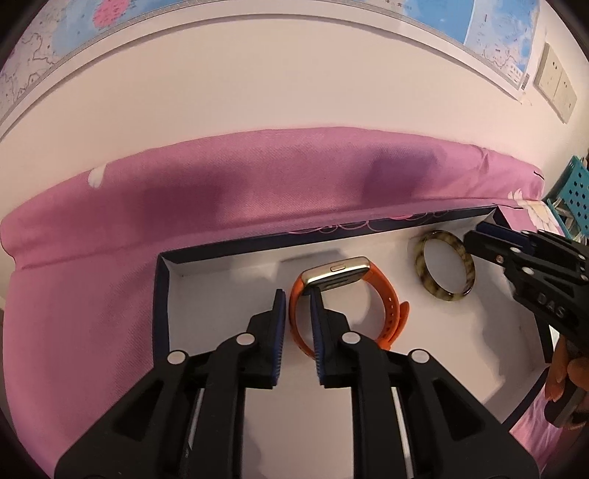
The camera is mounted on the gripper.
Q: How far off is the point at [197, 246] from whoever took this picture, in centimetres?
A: 12.1 centimetres
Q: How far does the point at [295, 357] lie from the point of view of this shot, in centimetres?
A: 11.7 centimetres
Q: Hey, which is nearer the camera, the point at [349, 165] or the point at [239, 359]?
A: The point at [239, 359]
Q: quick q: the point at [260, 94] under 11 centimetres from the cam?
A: No
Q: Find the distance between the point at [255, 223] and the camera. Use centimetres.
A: 20.4 centimetres
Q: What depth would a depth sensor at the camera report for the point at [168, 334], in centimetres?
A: 10.2 centimetres
